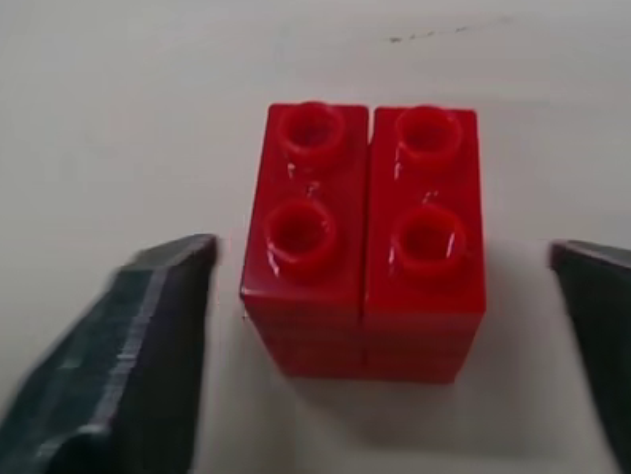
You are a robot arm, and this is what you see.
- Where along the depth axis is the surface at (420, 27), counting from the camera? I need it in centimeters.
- The depth is 14.6 cm.
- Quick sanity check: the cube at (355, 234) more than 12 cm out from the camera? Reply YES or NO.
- NO
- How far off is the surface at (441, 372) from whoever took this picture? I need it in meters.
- Roughly 0.102 m from the viewpoint.
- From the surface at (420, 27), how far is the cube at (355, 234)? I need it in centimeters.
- Roughly 7.8 cm.
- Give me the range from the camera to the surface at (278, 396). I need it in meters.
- Its depth is about 0.108 m.
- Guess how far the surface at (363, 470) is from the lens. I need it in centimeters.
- Looks like 10.2 cm.
